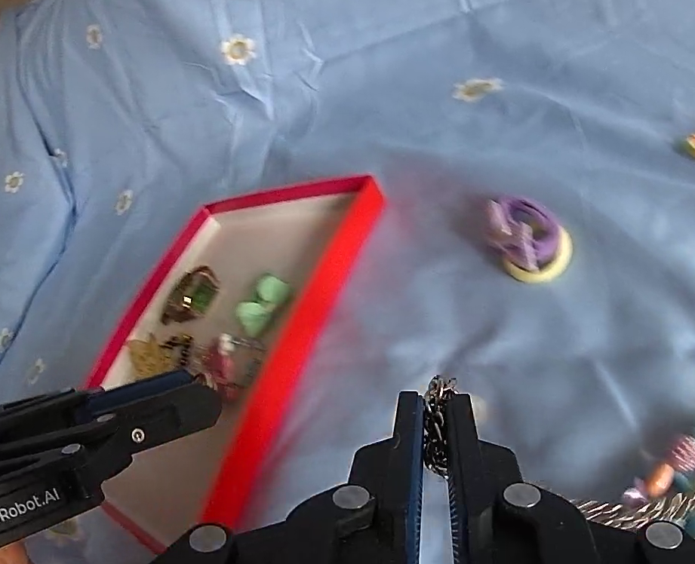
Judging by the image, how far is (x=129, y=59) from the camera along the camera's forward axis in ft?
2.006

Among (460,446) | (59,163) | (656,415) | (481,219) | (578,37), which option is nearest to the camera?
(460,446)

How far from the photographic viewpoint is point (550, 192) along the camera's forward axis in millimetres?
240

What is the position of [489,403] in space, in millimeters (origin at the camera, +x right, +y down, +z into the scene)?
(63, 55, 198)

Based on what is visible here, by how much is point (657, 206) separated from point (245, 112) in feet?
1.645

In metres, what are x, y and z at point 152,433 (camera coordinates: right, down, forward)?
(-0.074, 0.054, 0.155)

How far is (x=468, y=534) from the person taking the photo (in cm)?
7.0

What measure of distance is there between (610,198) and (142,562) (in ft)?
1.144

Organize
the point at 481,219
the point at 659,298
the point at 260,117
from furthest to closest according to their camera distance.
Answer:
the point at 260,117, the point at 481,219, the point at 659,298

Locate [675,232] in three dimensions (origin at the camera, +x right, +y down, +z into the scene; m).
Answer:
(0.159, -0.025, 0.185)

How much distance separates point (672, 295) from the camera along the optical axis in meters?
0.175

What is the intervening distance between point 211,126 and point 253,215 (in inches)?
9.51

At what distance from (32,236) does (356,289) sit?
78.9 centimetres

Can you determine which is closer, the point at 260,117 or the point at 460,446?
the point at 460,446

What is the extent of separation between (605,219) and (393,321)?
130mm

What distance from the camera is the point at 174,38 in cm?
55.7

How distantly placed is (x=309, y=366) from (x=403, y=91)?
301 millimetres

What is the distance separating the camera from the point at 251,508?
0.217 meters

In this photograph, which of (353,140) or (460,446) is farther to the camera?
(353,140)

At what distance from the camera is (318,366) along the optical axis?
0.880 ft

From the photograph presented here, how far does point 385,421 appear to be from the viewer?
221 mm

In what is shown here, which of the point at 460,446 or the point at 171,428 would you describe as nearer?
the point at 460,446

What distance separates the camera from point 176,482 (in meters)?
0.263
